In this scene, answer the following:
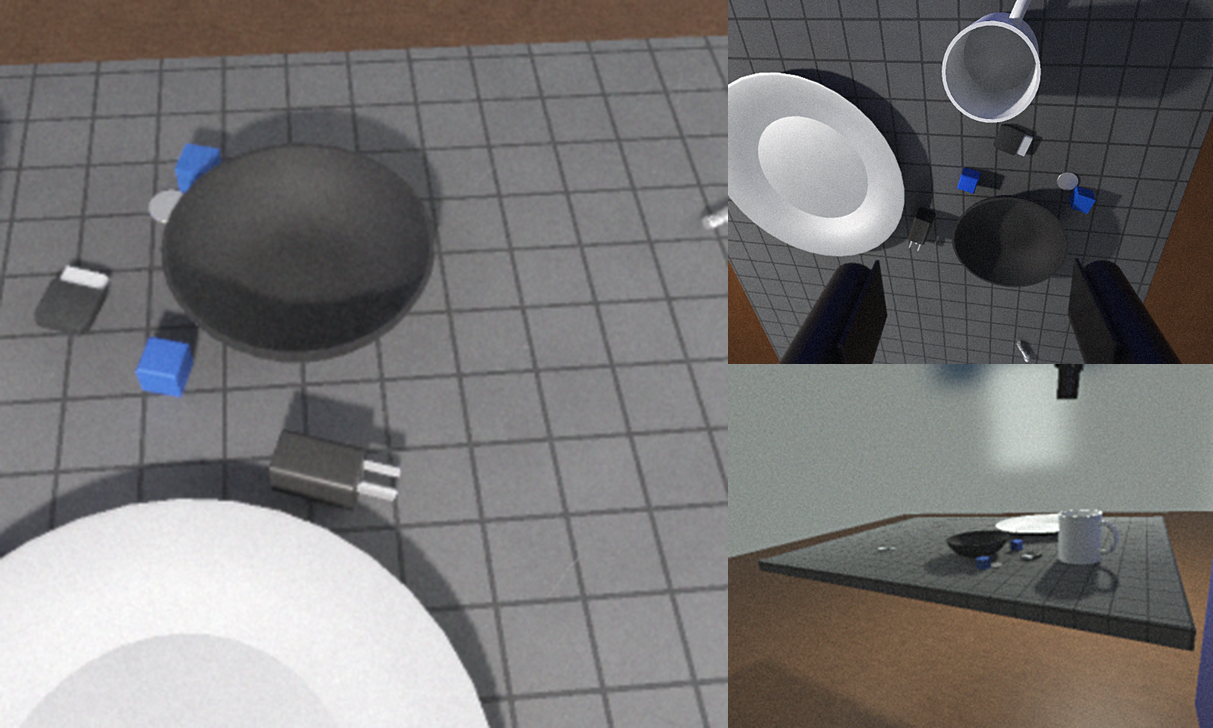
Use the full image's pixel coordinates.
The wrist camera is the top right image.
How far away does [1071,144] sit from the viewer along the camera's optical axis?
38.1cm

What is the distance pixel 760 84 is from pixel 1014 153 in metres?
0.302

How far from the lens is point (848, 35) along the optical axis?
0.358m

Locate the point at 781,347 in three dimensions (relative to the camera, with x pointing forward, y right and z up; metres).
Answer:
(0.706, -0.399, -0.350)

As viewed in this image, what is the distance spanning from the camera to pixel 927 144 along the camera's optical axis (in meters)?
0.410

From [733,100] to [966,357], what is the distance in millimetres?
551

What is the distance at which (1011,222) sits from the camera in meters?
0.444

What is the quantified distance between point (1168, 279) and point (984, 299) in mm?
1054

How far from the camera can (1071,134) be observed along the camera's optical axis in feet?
1.232

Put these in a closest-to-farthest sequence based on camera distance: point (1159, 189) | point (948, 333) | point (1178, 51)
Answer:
point (1178, 51) < point (1159, 189) < point (948, 333)

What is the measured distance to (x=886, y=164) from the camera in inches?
16.27

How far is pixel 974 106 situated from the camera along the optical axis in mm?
306

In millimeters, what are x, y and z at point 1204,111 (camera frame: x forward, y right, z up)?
(341, 240, 72)

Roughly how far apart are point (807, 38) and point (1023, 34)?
25.3 cm

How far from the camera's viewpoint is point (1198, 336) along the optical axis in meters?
1.398

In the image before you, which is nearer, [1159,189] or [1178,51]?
[1178,51]

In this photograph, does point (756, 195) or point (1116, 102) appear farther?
point (756, 195)
